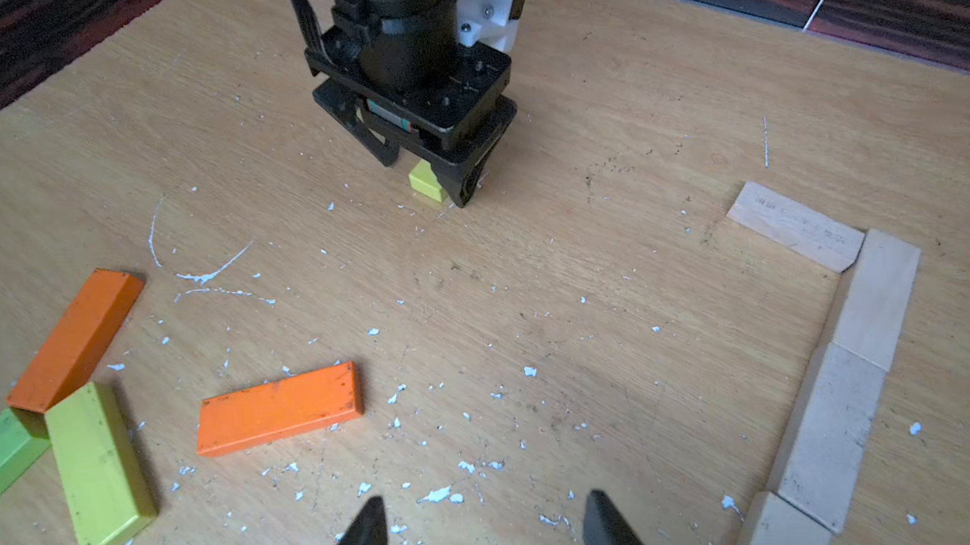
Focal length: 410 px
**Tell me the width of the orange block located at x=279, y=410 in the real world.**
31 mm.

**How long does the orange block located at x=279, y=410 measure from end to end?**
94 mm.

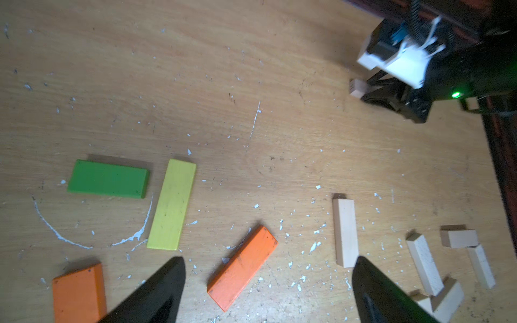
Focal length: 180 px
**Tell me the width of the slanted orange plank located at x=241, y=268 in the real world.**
34 mm.

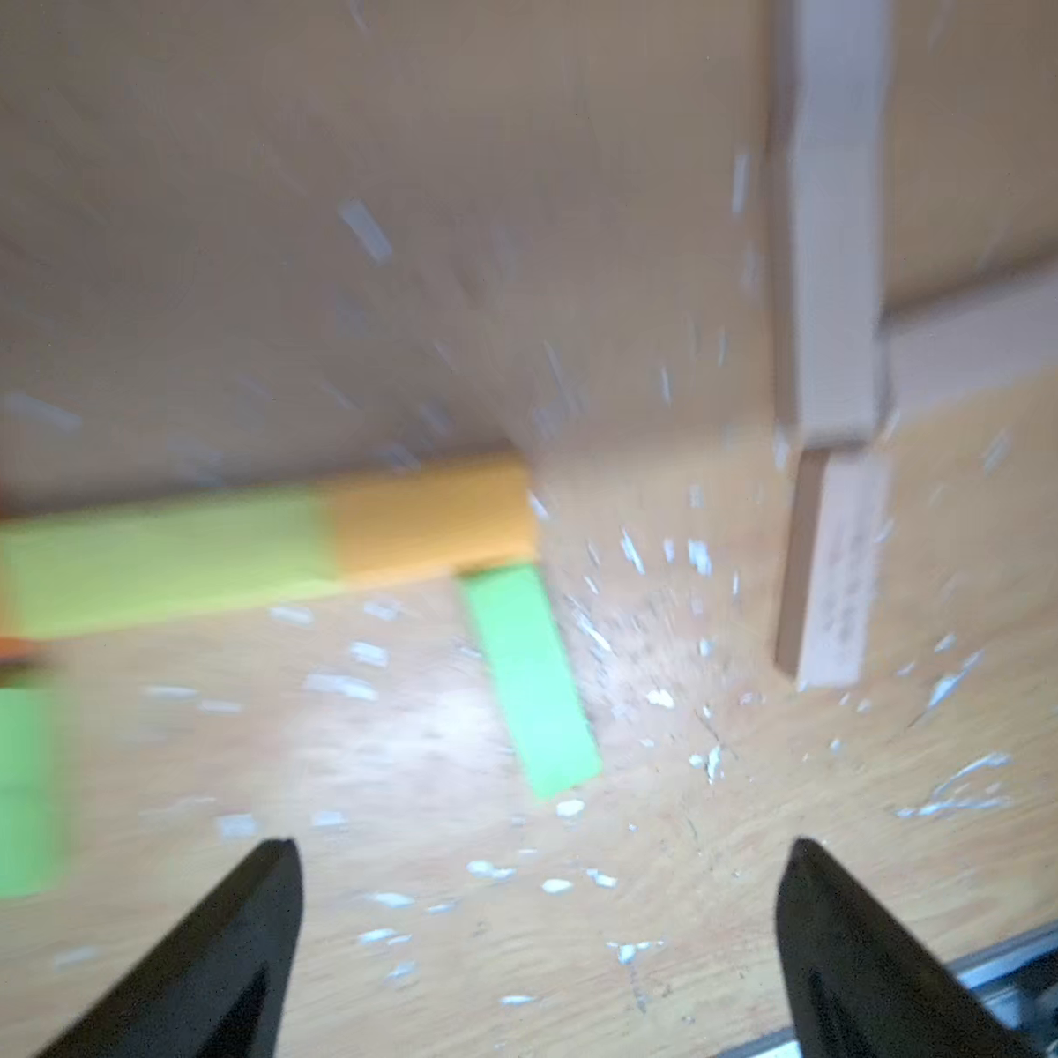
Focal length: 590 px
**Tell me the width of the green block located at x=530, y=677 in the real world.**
26 mm.

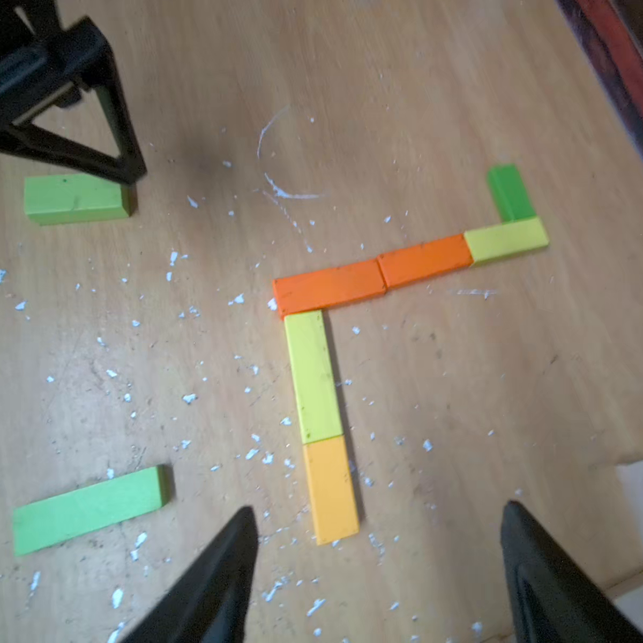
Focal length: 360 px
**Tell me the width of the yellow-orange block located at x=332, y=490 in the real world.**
30 mm.

